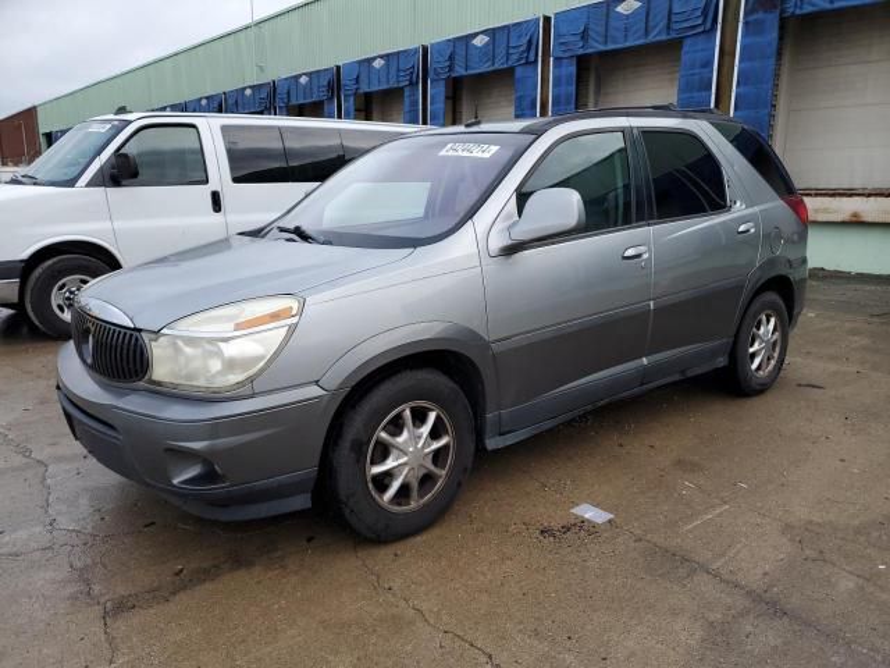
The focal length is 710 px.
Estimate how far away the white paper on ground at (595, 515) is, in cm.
327.9
